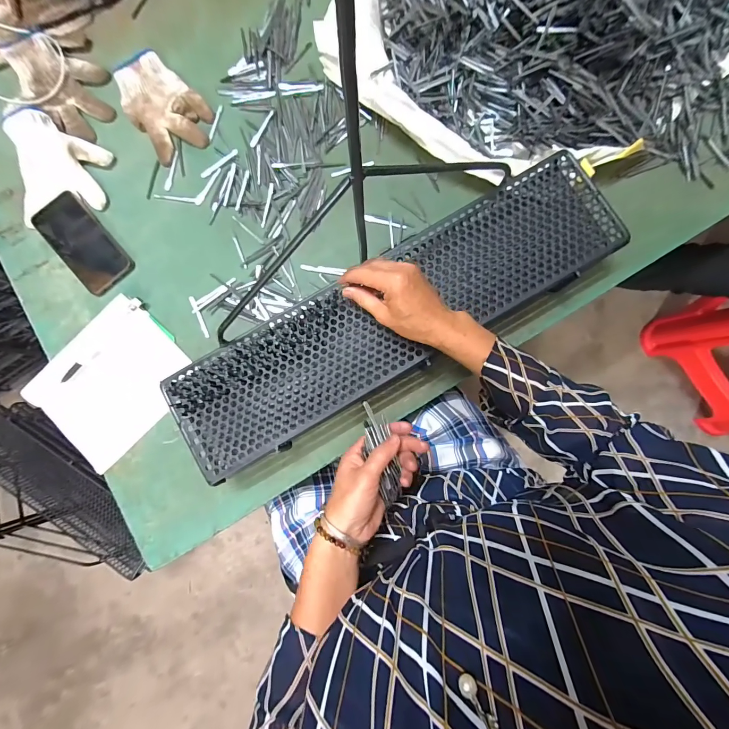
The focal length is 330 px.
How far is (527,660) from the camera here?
18.4 cm

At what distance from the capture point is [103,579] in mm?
1050

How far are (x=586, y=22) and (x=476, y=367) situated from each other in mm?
498

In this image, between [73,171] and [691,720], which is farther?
[73,171]

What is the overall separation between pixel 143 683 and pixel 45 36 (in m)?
1.619

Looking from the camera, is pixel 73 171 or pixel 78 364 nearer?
pixel 78 364

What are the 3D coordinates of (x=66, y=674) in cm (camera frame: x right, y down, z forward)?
(-93.8, 97.5, 104.3)

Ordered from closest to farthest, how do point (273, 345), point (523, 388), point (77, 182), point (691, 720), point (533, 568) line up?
point (691, 720)
point (533, 568)
point (523, 388)
point (273, 345)
point (77, 182)

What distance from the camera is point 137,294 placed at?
49.5cm

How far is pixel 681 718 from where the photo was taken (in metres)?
0.137

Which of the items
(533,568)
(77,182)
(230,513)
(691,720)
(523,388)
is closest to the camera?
(691,720)

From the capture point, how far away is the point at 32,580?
1059 mm

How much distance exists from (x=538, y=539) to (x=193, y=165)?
0.658 m

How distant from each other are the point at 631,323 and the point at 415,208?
0.981 meters

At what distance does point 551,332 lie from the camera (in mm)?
1068

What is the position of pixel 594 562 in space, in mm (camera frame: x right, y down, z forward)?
(144, 124, 207)

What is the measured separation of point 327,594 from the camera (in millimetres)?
316

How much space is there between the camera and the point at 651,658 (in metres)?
0.157

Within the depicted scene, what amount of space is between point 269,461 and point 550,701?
1.231 ft

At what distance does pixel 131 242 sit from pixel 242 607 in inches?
42.66

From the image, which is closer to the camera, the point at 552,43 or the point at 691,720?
the point at 691,720

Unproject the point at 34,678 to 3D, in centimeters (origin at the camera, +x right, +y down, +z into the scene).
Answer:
(-104.0, 99.0, 104.5)

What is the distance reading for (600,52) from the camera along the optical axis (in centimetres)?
44.3
